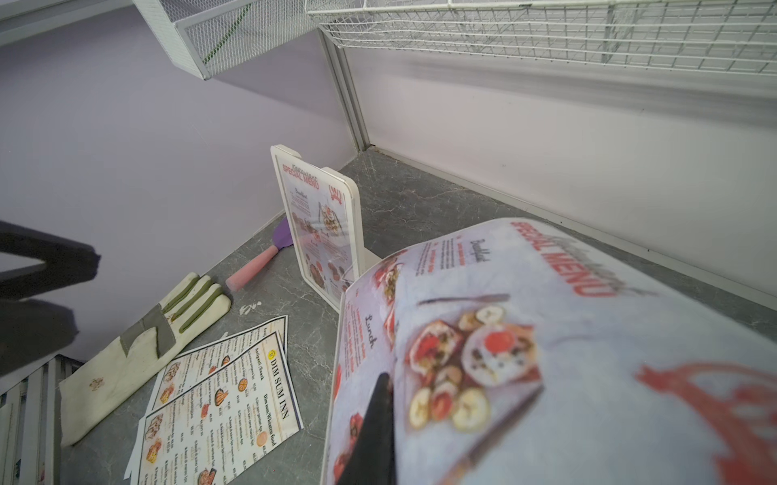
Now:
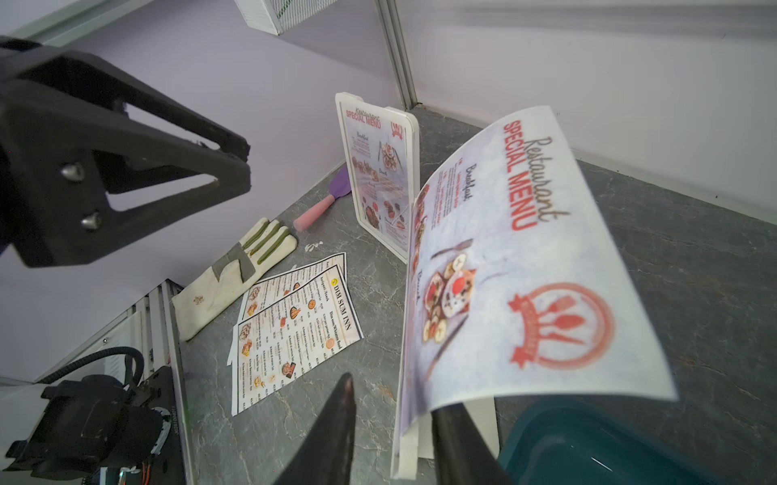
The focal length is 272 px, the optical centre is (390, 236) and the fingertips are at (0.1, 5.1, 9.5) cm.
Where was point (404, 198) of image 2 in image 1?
[347, 263]
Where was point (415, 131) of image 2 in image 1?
[354, 198]
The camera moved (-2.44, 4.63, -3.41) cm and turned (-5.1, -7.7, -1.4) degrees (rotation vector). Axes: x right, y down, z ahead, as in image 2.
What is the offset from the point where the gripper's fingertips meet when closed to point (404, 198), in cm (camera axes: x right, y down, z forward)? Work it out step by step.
In image 1: (347, 263)
Lens distortion: small, but non-square pixels can throw off triangulation
Estimated depth ≈ 31.5 cm
Right of the camera ≈ 1.6 cm
Down from the camera ≈ -4.0 cm
From the fingertips = (right, down, depth) - fingertips = (1.6, -4.0, 31.5) - (0.1, 5.1, 9.5) = (1.5, -9.1, 22.0) cm
Would closing now pinch that exact spot? no
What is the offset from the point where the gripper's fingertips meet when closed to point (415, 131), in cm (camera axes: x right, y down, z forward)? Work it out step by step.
In image 1: (354, 198)
Lens distortion: small, but non-square pixels can throw off triangulation
Estimated depth ≈ 26.4 cm
Right of the camera ≈ 2.4 cm
Down from the camera ≈ -9.5 cm
From the fingertips = (right, down, depth) - fingertips = (2.4, -9.5, 26.4) - (0.1, 5.1, 9.5) = (2.3, -14.6, 16.9) cm
Would closing now pinch that exact spot? no
